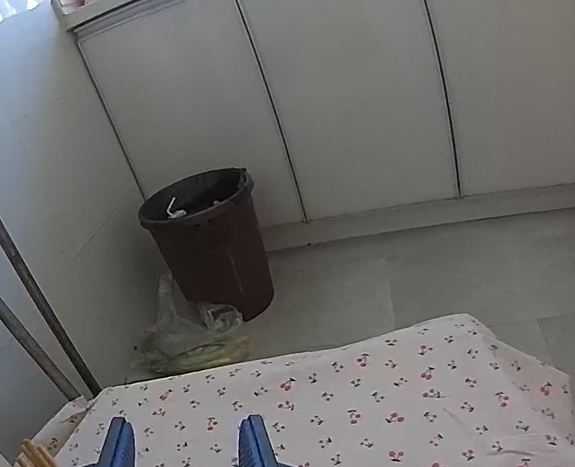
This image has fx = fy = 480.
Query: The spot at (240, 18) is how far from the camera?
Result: 100.0 centimetres
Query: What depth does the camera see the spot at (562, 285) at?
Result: 92.7 centimetres
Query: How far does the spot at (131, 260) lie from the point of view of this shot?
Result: 111.0 centimetres
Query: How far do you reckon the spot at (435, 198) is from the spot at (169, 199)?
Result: 65.9 centimetres
